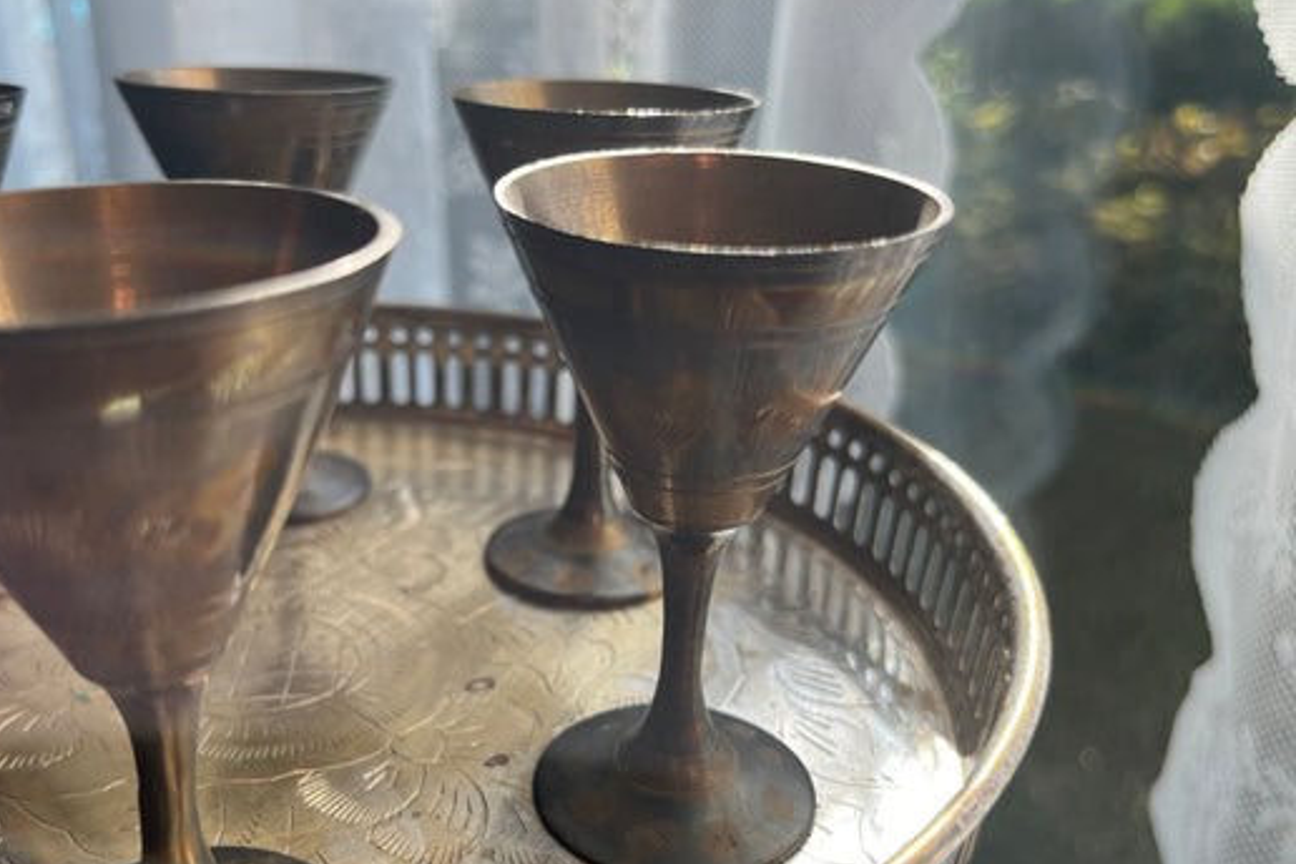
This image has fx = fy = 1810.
1. The cup foot base seen at <674, 820> is how far from the camera?
[1] 5 inches
[2] 19 inches
[3] 37 inches
[4] 10 inches
4
2. How far from the camera would you say the tarnished brass goblet seen at <702, 443> is?
[1] 8 inches
[2] 4 inches
1
